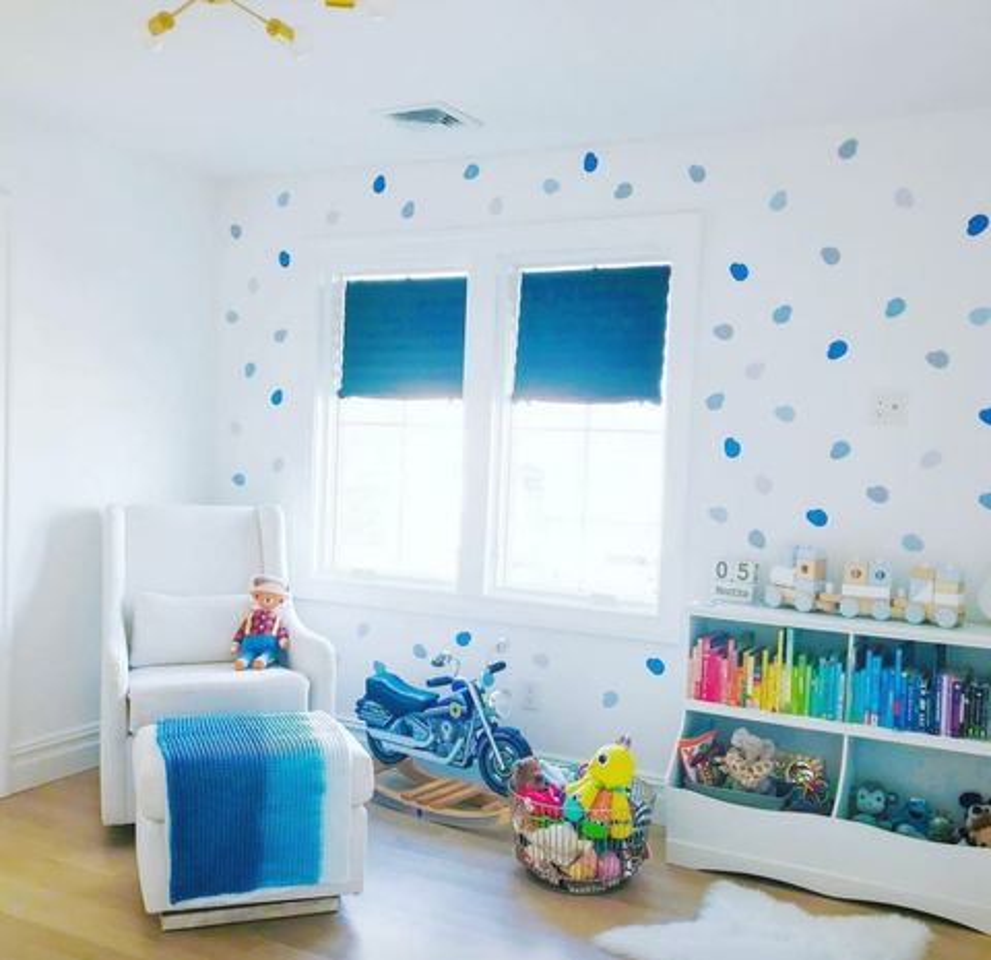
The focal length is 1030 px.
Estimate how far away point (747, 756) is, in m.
3.169
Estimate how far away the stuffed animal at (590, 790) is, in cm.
300.2
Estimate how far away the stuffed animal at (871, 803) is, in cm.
304.9
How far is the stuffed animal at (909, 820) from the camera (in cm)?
301.4
